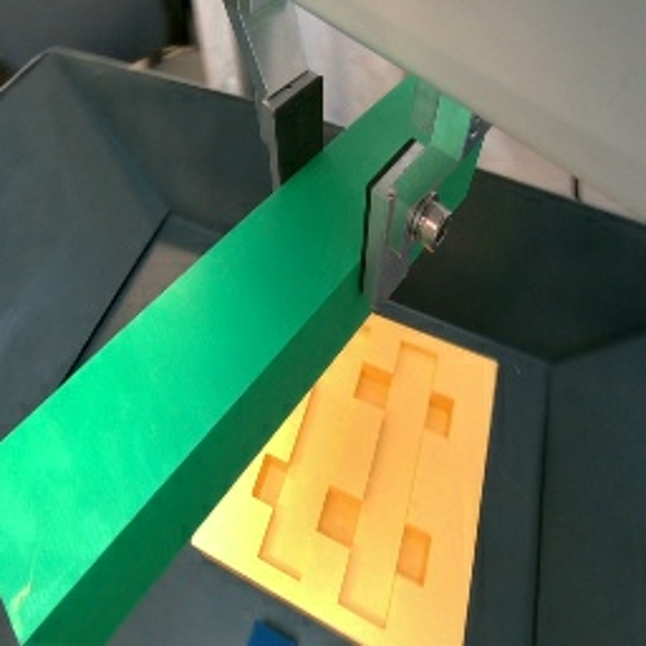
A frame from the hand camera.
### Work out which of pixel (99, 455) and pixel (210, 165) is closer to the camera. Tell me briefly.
I'd say pixel (99, 455).

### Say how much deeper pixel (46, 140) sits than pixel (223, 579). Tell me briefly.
Just about 10.6 cm.

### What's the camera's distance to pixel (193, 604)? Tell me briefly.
Pixel (193, 604) sits about 36.8 cm away.

